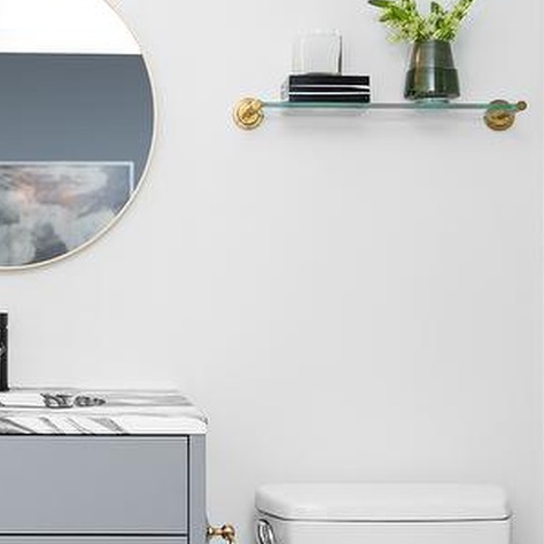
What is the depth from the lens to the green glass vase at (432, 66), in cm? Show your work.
Edges: (431, 39), (431, 100)
Physical size across the view ≈ 12.8 cm
Apparent size = 100 - 39 = 61 px
Focal length ≈ 1260 px
Depth = focal length * physical size / apparent size = 1260 * 12.8 / 61 = 264.4 cm
